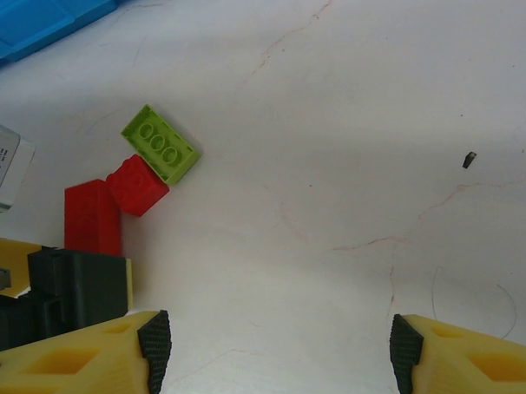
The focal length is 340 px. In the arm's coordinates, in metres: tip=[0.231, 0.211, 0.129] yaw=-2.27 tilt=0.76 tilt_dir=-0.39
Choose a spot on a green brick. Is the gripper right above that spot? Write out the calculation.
Green brick: pixel (162, 147)
Spot straight below the gripper: (333, 312)
Gap right in the image ≈ -0.119 m
Gap up in the image ≈ 0.113 m
Image right, in the arm's axes = (cos(yaw), sin(yaw)) = (cos(-2.27), sin(-2.27)) = (-0.644, -0.765)
Image up, in the arm's axes = (-sin(yaw), cos(yaw)) = (0.765, -0.644)
Move = gap right × image right + gap up × image up = -0.119 × (-0.644, -0.765) + 0.113 × (0.765, -0.644) = (0.163, 0.018) m
Goal = tip + move = (0.231, 0.211) + (0.163, 0.018) = (0.394, 0.229) m
Length of the move = √(0.163² + 0.018²) = 0.164 m
Lined up (within 0.02 m)? 0.164 ≥ 0.02, so no
